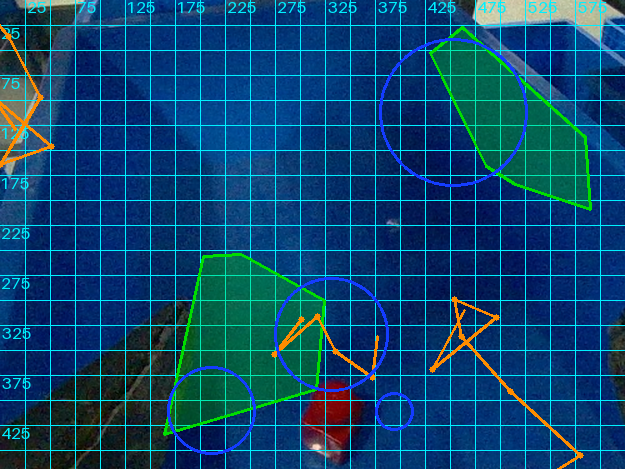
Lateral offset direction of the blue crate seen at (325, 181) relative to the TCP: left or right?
Left.
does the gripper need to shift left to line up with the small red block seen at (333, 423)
Yes.
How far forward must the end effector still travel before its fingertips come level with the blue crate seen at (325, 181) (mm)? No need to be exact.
401 millimeters.
